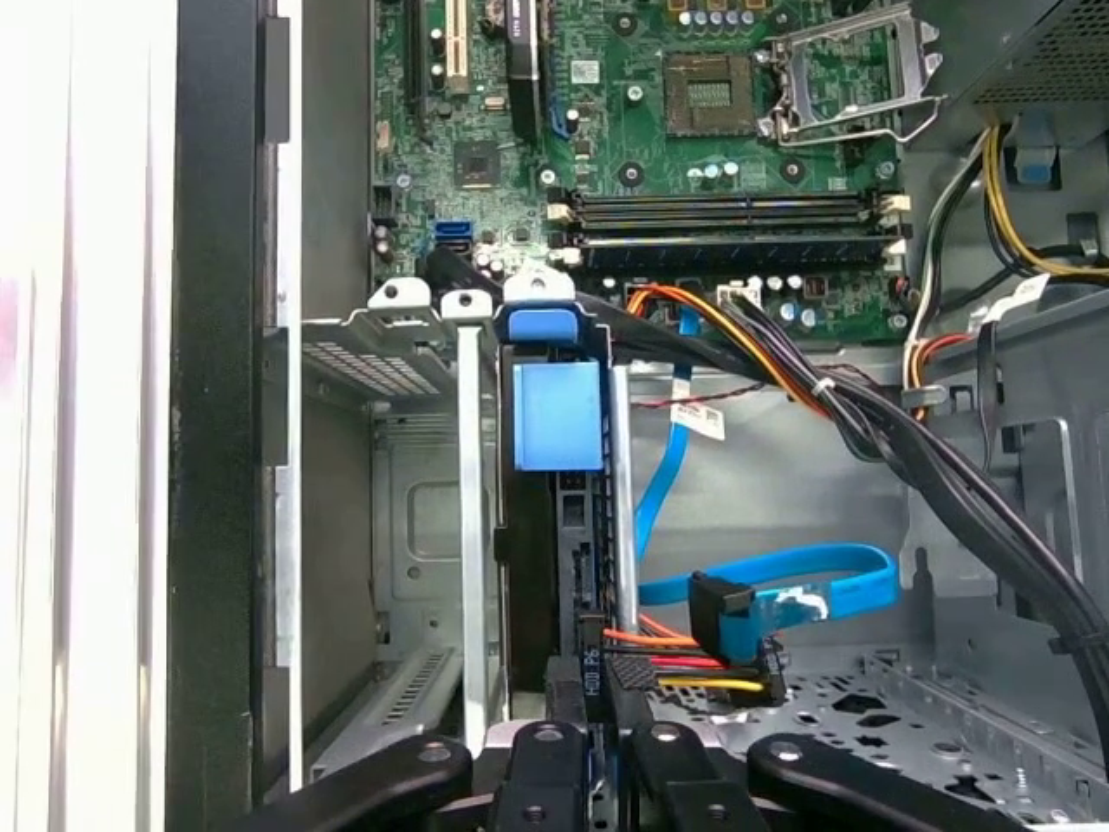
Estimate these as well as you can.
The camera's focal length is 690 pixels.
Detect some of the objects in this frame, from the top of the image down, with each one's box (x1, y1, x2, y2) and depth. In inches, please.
green motherboard: [373, 0, 905, 343], 12.6 in
metal CPU socket bracket: [759, 3, 943, 147], 12.5 in
blue plastic latch: [1014, 146, 1057, 187], 12.9 in
black cable bundle: [920, 158, 983, 333], 12.3 in
black cable bundle: [983, 199, 1036, 277], 11.4 in
black cable bundle: [425, 248, 768, 381], 9.8 in
black cable bundle: [721, 298, 1109, 768], 8.2 in
blue plastic latch: [508, 309, 579, 343], 6.4 in
blue plastic latch: [513, 361, 603, 471], 6.5 in

